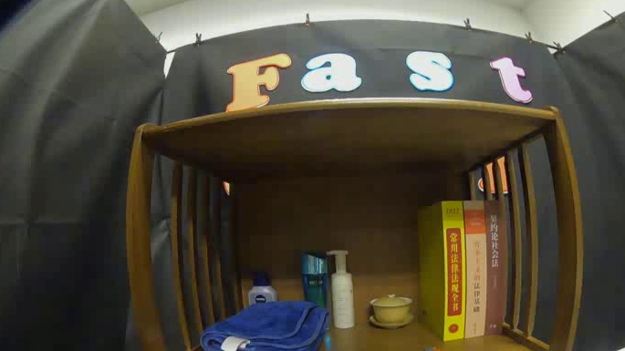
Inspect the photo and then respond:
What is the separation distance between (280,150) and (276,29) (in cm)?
92.1

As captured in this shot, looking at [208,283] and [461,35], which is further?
[461,35]

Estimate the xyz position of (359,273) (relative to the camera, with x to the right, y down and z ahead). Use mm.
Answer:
(101, 246, 621)

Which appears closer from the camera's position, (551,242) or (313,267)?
(313,267)

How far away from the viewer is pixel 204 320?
451 mm

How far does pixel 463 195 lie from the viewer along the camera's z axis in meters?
0.647

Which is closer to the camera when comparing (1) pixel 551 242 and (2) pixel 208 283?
(2) pixel 208 283

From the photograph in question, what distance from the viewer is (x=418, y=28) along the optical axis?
104.4 cm

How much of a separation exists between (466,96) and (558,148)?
0.705m

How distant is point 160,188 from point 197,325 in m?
0.754

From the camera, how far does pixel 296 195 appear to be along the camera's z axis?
70.2 centimetres

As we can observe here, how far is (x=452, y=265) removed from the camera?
1.450 feet

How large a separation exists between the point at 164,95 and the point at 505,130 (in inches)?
47.22

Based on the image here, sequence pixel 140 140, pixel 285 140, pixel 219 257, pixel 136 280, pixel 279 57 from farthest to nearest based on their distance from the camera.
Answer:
pixel 279 57 > pixel 219 257 > pixel 285 140 > pixel 140 140 > pixel 136 280

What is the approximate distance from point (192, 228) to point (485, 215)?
1.716ft

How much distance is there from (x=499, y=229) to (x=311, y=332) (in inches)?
15.33

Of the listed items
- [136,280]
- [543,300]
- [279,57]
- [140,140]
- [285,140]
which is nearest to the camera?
[136,280]

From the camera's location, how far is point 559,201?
0.298m

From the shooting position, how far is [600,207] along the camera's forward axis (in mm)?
720

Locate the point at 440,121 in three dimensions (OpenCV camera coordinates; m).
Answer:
(0.176, -0.096, 0.395)

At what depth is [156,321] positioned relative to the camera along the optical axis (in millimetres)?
328

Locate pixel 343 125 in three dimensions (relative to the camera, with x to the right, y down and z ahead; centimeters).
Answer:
(4.2, -8.3, 42.2)

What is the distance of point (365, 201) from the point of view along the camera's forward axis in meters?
0.674
